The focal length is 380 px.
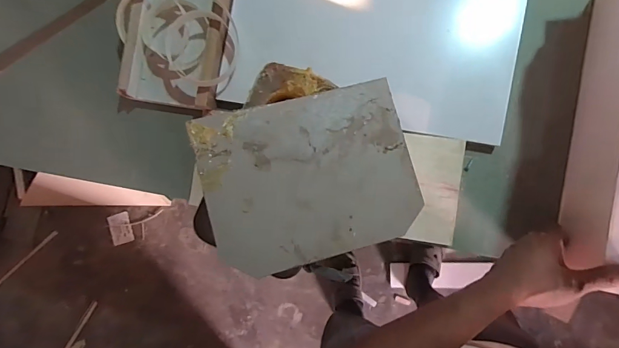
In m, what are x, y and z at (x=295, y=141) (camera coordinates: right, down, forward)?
(-0.011, -0.026, 0.299)

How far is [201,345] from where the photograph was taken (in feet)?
4.80

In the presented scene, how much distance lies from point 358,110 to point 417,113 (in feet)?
0.87

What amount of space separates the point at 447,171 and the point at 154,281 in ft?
4.53

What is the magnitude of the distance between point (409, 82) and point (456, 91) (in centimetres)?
6.7

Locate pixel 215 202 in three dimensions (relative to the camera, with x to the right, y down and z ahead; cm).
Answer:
(-6.9, 2.1, 27.7)

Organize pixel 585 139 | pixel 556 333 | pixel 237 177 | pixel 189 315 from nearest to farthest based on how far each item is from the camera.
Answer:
1. pixel 237 177
2. pixel 585 139
3. pixel 556 333
4. pixel 189 315

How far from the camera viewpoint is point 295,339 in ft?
4.66

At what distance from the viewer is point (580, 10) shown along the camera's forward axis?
541mm

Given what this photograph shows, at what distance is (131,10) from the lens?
1.924ft

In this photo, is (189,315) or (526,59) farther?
(189,315)

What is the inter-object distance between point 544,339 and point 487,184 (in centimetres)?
110.7

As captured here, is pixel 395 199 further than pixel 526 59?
No

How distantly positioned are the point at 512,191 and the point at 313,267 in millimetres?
375

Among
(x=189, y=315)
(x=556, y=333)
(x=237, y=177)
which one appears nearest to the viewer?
(x=237, y=177)

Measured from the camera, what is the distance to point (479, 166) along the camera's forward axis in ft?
1.78

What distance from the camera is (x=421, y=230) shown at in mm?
541

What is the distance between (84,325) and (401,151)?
1830 mm

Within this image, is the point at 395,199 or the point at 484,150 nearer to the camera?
the point at 395,199

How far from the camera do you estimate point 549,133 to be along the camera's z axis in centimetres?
53.1

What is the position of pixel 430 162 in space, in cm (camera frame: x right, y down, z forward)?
(17.3, -1.7, 53.9)

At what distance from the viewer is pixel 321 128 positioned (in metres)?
0.30

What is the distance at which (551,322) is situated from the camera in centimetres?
131.6
